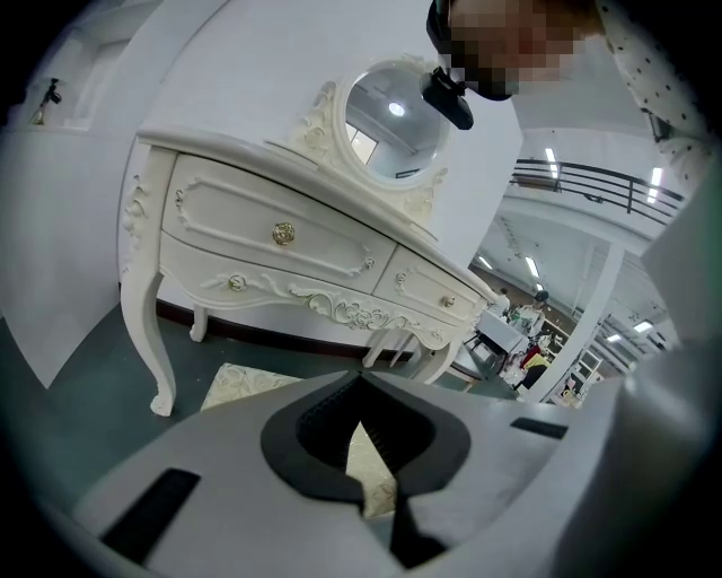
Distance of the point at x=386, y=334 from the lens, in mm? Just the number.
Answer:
913
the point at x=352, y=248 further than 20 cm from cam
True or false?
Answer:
true
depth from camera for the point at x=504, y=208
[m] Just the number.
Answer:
2.496
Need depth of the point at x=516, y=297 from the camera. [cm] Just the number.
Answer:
440.9
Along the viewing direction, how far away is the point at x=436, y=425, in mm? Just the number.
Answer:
53
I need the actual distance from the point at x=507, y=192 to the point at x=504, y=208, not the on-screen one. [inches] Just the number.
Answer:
13.5
